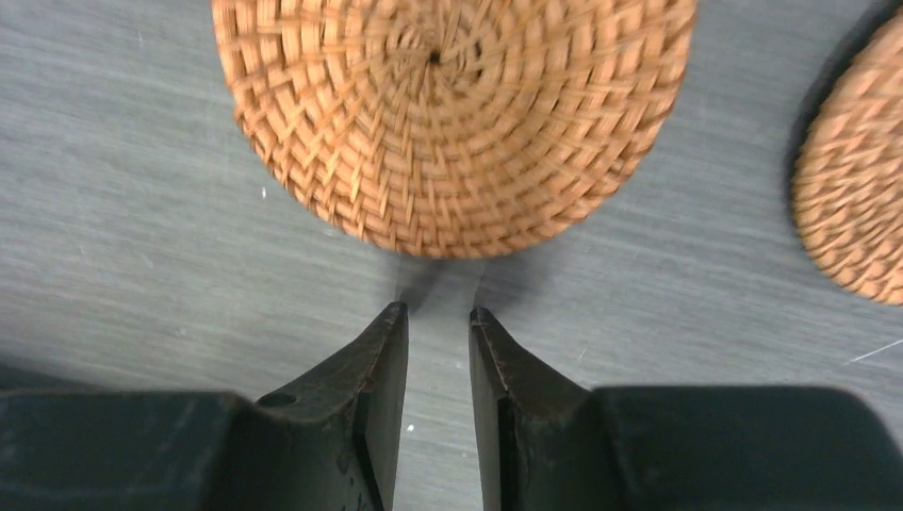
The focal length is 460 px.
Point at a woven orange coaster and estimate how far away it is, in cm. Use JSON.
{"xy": [449, 119], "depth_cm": 11.2}
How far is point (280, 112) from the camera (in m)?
0.114
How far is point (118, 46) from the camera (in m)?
0.114
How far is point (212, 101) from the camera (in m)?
0.119
